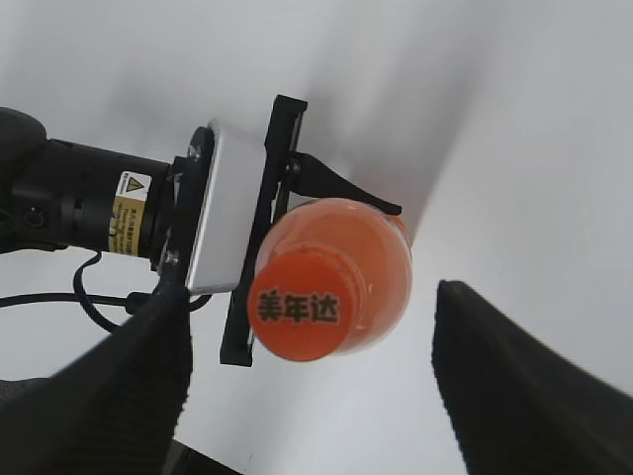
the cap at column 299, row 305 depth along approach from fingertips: 7 mm
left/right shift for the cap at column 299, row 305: 4 mm to the left
